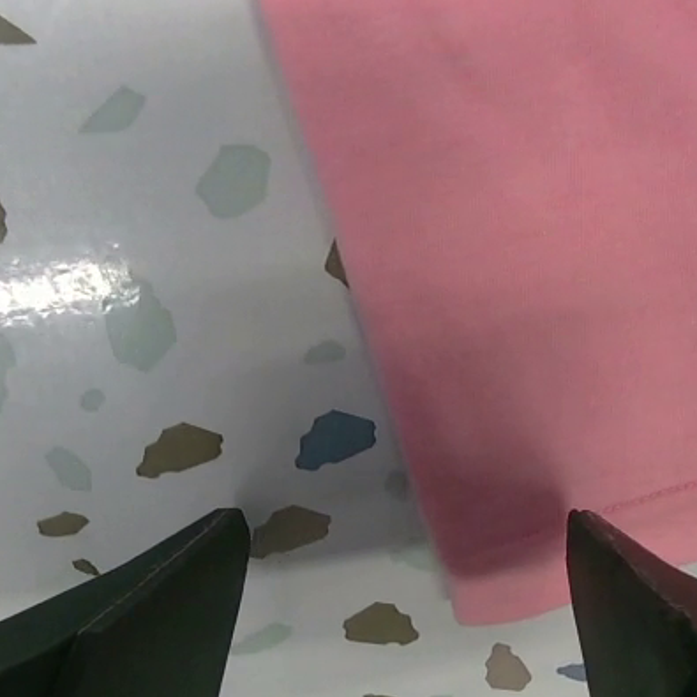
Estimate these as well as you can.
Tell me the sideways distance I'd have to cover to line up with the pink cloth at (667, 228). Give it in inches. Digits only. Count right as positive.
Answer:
2.1
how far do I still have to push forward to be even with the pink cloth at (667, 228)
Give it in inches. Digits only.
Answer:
1.4
